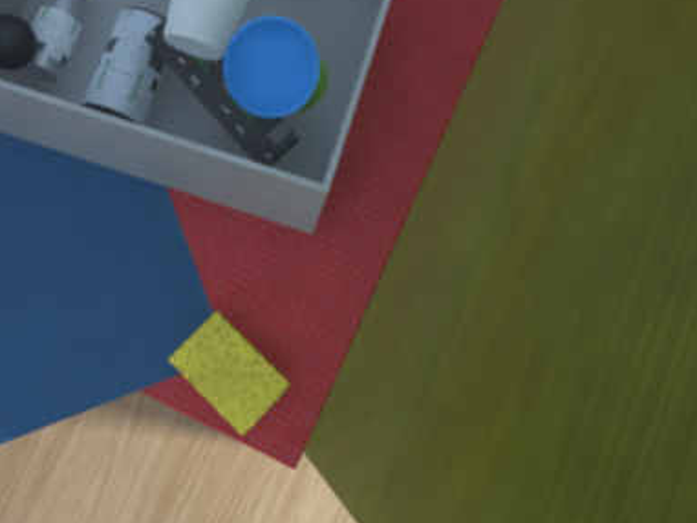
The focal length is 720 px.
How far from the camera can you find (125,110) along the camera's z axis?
2.320ft

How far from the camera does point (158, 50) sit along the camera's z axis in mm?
687

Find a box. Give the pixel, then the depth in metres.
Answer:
[218, 97], 0.689 metres

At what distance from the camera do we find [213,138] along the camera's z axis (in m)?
0.78

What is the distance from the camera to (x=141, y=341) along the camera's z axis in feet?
2.41

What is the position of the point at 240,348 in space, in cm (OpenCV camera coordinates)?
(-10.8, 8.5, 72.0)

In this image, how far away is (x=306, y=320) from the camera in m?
0.76

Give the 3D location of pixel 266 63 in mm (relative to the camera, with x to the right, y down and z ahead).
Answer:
(-78, -189, 674)

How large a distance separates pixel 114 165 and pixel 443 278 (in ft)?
1.20

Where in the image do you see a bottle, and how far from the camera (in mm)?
(57, 30), 727 mm

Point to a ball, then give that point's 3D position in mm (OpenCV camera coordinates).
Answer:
[8, 42], at (-334, -215, 666)

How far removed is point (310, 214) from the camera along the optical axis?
0.70 m

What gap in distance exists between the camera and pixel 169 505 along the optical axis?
4.515ft

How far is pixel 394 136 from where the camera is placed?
2.645 feet
